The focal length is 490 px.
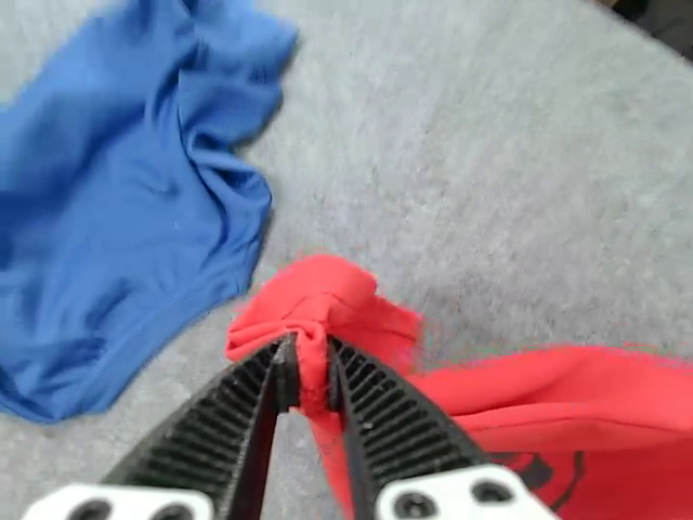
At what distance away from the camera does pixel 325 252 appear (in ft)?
1.087

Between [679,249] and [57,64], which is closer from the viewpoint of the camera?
[57,64]

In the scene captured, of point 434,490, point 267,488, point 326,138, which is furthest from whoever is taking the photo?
point 326,138

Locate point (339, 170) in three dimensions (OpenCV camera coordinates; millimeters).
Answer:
(3, -59, 342)

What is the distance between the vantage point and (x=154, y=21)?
1.030 ft

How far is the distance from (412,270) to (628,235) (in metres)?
0.160

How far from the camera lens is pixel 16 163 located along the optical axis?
29.3 cm

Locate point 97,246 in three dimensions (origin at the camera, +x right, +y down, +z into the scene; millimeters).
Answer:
(-150, -6, 314)

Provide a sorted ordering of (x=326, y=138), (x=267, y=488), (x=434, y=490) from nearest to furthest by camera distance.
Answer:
(x=434, y=490)
(x=267, y=488)
(x=326, y=138)

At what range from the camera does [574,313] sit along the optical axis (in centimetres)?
34.0

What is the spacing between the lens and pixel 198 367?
0.313 meters

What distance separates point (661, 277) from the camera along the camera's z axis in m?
0.350

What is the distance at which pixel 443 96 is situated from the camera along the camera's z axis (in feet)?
1.171

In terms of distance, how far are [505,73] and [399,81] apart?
8.0 cm

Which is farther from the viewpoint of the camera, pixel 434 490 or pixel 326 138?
pixel 326 138

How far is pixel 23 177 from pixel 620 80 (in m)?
0.419

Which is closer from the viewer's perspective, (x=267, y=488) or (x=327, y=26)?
(x=267, y=488)

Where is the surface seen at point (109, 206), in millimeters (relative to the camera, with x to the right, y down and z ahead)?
(-145, -32, 319)

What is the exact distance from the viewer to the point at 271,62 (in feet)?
1.113

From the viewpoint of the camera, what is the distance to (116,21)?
1.009 feet

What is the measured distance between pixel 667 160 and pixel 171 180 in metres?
0.356

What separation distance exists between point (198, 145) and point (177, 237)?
2.40 inches

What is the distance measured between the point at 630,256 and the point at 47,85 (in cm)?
40.2
